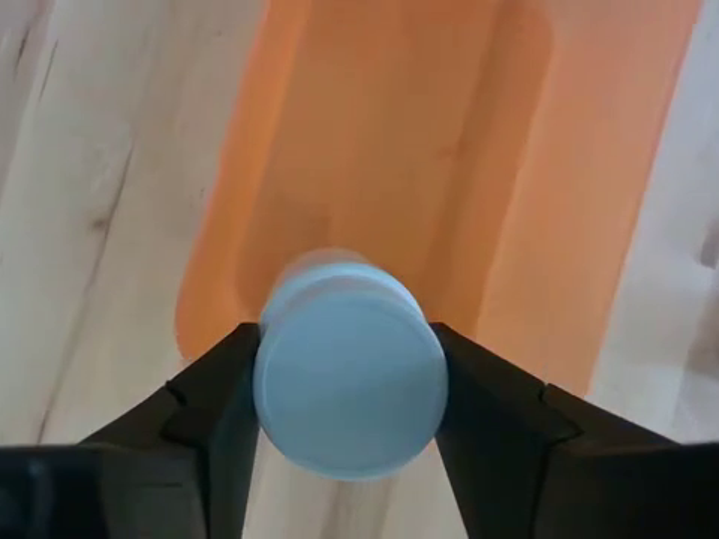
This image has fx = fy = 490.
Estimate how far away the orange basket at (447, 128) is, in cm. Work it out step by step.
Real size ≈ 18.7 cm
Opposite edges: (223, 160), (641, 197)
Size in pixels = √((641 - 223)² + (197 - 160)²) = 420 px
Depth = focal length × real size / size in pixels = 490 × 18.7 / 420 = 21.8 cm
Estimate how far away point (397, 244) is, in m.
0.21
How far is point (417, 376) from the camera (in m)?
0.09
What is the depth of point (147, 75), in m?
0.20
